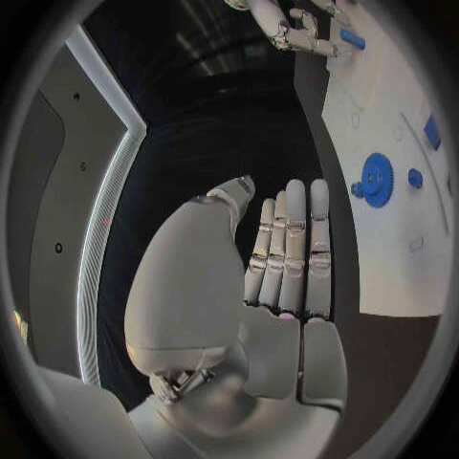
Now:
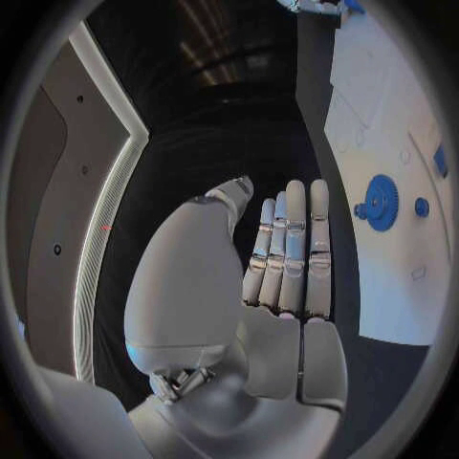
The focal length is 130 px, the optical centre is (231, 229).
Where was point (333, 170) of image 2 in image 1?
[333, 162]
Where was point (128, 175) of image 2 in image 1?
[127, 169]
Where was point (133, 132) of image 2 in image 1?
[130, 126]
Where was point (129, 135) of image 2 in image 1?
[127, 129]
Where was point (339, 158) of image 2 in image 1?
[339, 147]
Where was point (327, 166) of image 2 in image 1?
[327, 158]
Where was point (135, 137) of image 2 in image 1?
[133, 130]
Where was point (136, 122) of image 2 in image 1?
[133, 116]
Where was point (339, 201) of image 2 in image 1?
[339, 189]
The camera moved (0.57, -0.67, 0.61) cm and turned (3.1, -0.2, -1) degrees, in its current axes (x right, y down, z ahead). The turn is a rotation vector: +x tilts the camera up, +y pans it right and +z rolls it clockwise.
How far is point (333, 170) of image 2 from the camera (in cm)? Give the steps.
In image 1: (333, 162)
Lens distortion: too large to triangulate
Estimated depth ≈ 28.5 cm
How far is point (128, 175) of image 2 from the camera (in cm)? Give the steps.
In image 1: (127, 169)
Lens distortion: too large to triangulate
Estimated depth ≈ 116.2 cm
